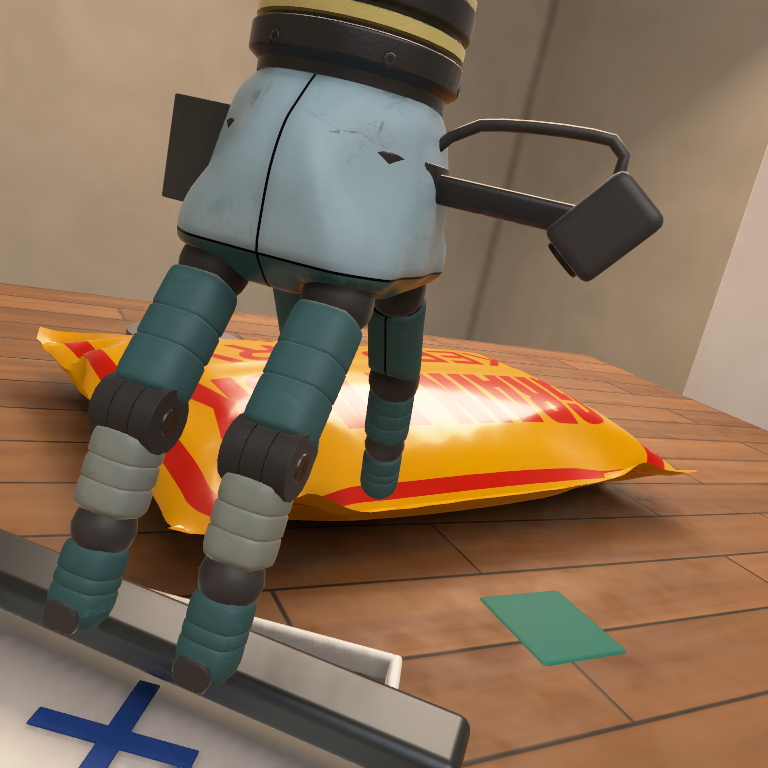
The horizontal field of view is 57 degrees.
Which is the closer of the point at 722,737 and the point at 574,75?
the point at 722,737

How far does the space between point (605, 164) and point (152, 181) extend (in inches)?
79.58

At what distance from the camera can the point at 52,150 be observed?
283.2cm

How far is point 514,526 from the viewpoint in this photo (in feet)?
1.590

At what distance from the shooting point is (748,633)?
16.17 inches

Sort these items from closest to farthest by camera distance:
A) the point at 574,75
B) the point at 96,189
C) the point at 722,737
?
the point at 722,737
the point at 96,189
the point at 574,75

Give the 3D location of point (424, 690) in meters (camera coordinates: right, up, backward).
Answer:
(0.017, -0.130, -0.300)

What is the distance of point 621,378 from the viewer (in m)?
1.146

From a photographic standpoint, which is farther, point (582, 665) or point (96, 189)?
point (96, 189)

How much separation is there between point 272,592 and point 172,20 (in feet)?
10.136

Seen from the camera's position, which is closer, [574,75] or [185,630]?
[185,630]

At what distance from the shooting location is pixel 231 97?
306.6cm

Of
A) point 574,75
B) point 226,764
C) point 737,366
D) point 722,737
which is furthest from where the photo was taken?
point 574,75

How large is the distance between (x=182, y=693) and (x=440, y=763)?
0.099 m

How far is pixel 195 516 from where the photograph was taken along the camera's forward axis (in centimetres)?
33.4

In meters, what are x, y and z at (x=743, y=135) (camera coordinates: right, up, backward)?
(1.338, 0.925, -2.623)

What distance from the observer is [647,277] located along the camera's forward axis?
2.965 meters

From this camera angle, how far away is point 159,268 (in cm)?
316.4

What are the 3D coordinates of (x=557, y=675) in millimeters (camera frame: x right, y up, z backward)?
(81, -137, -330)

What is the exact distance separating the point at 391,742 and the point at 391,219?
0.531 feet

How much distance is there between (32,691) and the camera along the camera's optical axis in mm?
243

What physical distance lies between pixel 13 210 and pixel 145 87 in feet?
2.407

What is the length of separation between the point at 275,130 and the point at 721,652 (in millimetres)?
364
